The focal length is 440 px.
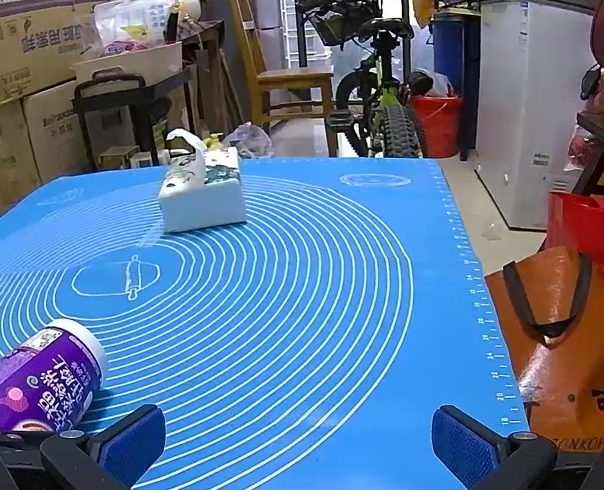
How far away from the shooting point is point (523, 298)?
24.84 inches

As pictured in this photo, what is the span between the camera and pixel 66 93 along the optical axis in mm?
927

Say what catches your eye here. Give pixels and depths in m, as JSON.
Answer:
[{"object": "orange bag", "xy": [571, 366], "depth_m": 0.518}]

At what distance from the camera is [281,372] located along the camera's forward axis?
0.924 ft

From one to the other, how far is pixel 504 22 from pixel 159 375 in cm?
154.3

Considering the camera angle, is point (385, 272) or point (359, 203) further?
point (359, 203)

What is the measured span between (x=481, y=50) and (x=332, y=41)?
666mm

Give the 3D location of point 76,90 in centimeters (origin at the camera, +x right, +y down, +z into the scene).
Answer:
(-49.0, -35.7, 86.4)

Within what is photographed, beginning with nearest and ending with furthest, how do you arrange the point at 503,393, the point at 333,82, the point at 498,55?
the point at 503,393
the point at 498,55
the point at 333,82

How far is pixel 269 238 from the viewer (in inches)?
17.67

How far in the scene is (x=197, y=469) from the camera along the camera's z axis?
217mm

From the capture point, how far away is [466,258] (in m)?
0.39

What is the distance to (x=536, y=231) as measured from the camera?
1.38 m

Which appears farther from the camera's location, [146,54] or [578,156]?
[578,156]

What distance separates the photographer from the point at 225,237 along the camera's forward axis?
45.9 centimetres

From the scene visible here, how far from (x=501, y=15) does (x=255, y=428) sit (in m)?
1.59

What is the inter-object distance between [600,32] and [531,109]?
1.148ft

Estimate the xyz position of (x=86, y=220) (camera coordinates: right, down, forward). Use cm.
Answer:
(-28.4, -4.0, 54.9)
